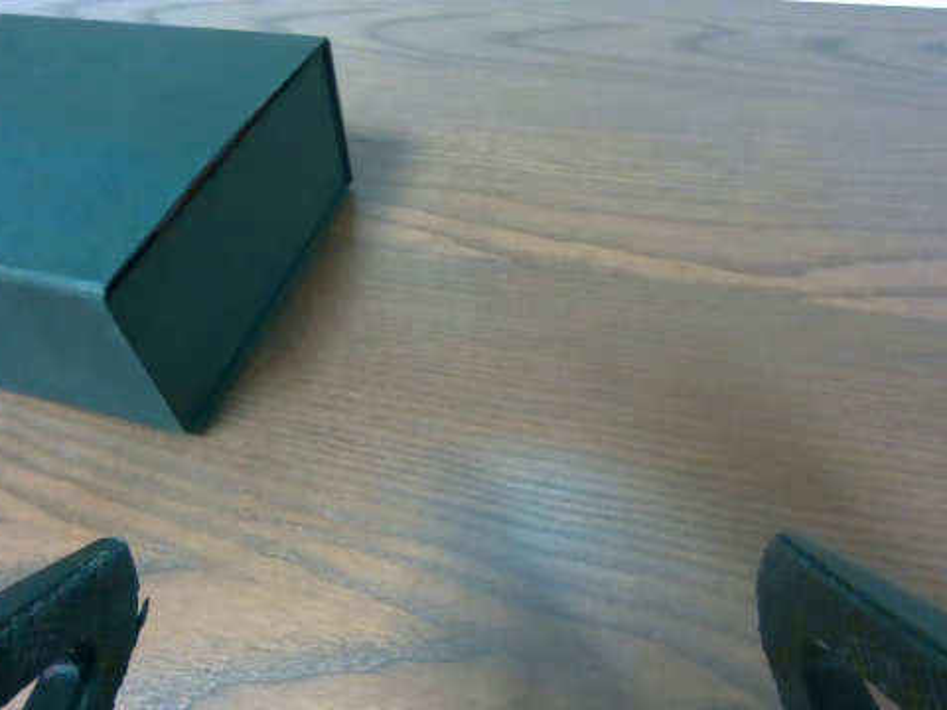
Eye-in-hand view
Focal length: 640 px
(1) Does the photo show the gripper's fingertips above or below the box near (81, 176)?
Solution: The gripper's fingertips appear below the box near (81, 176) in the photo.
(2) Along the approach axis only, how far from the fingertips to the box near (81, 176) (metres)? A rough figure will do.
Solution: Around 0.17 metres forward.
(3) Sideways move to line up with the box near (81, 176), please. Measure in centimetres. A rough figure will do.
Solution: Probably 13 centimetres left.
